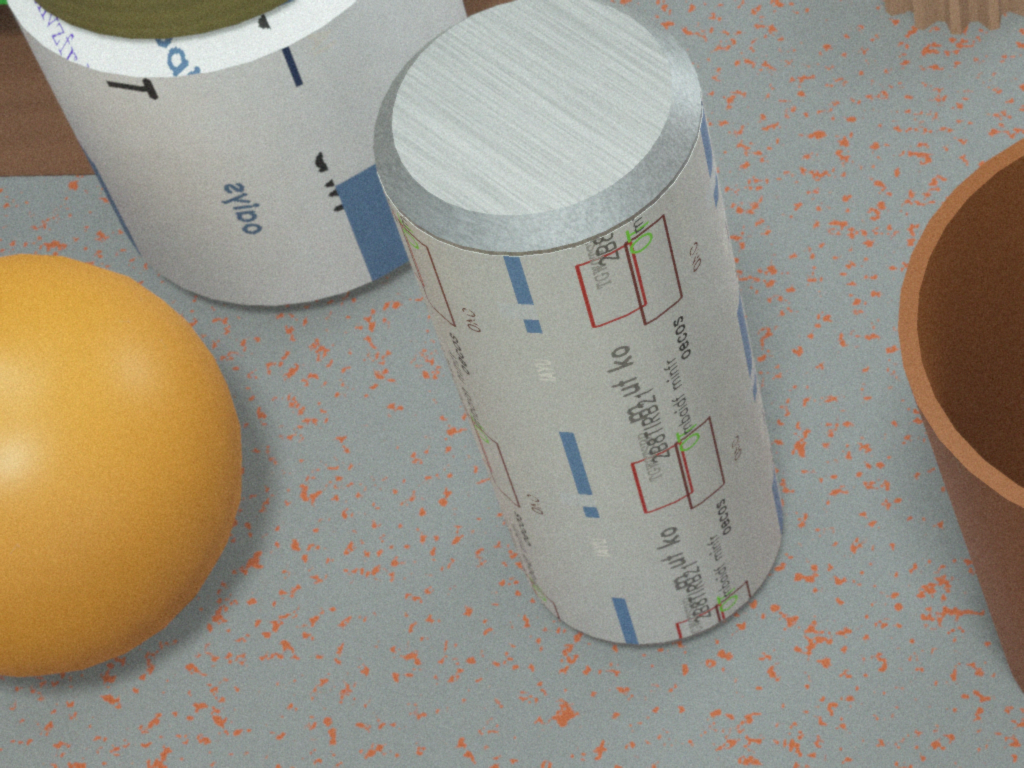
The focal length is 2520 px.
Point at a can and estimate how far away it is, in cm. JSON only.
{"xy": [589, 309], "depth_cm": 39.7}
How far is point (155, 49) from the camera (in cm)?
48.7
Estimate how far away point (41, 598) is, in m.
0.463
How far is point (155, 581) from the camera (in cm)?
47.4
